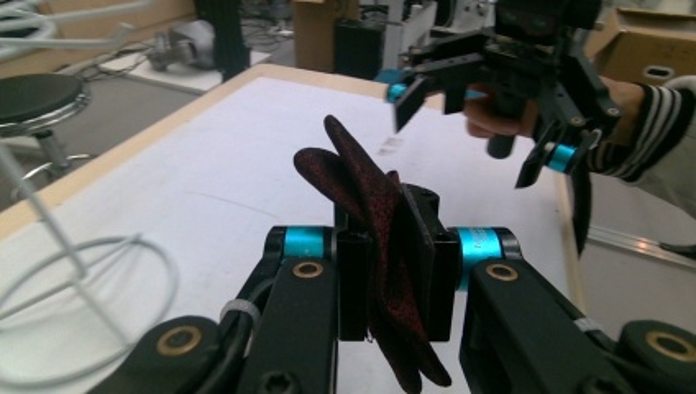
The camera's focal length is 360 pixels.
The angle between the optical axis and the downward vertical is 50°.
